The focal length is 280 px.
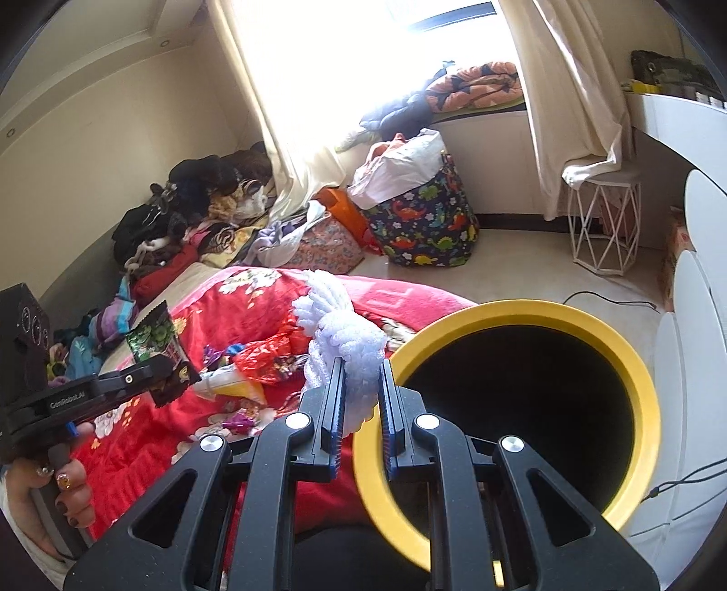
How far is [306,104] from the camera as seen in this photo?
5.116 ft

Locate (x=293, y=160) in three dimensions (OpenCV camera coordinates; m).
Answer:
(-0.452, -0.916, 1.659)

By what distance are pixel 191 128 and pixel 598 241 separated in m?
3.175

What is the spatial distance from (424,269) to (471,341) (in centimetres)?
113.9

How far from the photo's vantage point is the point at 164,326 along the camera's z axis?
0.183 m

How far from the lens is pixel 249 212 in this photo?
5.680 ft

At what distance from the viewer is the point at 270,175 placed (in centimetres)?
178.6

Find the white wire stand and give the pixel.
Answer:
[604, 227]

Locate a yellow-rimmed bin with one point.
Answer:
(636,377)

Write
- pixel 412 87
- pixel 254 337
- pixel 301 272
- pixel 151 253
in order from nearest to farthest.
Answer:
pixel 254 337 → pixel 301 272 → pixel 412 87 → pixel 151 253

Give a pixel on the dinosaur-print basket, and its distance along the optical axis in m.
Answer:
[427,227], 1.183 m

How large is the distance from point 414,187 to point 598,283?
88.0cm

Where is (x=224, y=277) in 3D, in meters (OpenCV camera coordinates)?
(-0.438, -0.064, 0.813)

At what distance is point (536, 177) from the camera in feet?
3.497

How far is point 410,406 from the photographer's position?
0.085 metres

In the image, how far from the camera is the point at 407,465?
6.2cm

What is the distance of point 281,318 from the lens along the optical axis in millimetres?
452

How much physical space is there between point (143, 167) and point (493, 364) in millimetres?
2794

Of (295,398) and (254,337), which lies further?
(254,337)

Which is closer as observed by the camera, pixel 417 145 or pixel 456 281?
pixel 417 145
